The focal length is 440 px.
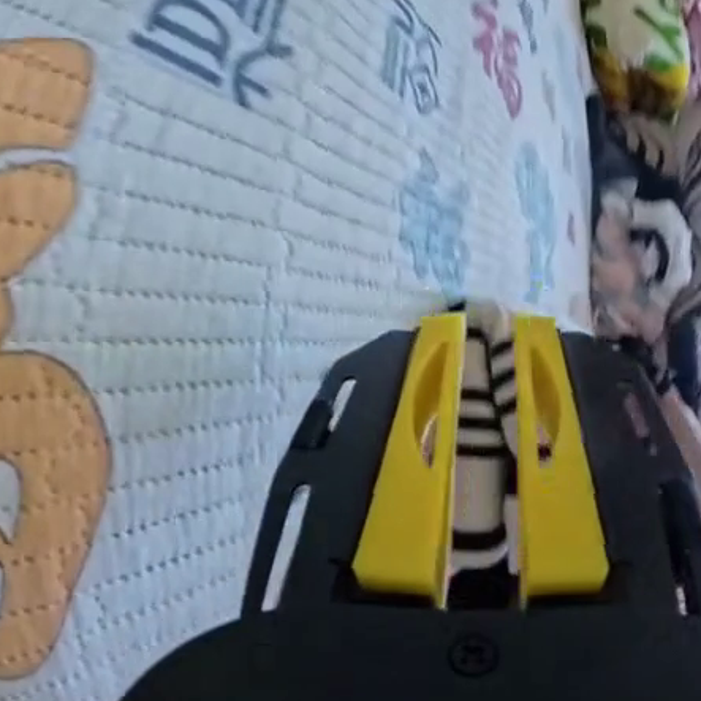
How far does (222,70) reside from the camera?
11.4 cm

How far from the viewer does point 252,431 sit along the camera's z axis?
5.26 inches

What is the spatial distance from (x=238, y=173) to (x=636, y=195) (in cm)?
74.9

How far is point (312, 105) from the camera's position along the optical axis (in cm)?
14.2

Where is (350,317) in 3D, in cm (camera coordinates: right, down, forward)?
(0.0, -1.2, 16.7)

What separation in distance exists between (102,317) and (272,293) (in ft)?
0.178

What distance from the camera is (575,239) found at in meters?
0.464

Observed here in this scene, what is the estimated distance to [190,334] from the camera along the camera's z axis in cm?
11.6

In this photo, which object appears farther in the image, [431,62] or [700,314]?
[700,314]

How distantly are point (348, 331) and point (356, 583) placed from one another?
108 millimetres

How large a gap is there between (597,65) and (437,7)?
774 mm

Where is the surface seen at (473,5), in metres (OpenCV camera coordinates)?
(0.067, -0.230, 0.233)

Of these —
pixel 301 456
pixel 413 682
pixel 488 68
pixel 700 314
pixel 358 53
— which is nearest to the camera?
pixel 413 682

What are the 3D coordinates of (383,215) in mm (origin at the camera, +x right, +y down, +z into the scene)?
(12, -55, 178)

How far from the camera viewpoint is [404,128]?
185mm

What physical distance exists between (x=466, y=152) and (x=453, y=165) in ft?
0.059

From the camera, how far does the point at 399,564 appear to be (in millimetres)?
67

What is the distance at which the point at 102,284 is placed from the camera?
3.79 inches

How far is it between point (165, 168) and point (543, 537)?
11.7 cm

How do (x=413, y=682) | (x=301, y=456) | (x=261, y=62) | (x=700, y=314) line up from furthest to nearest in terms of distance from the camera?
(x=700, y=314) → (x=261, y=62) → (x=301, y=456) → (x=413, y=682)

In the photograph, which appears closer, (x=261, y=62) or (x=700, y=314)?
(x=261, y=62)

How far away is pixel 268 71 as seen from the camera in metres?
0.126

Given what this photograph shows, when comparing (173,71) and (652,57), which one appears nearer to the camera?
(173,71)
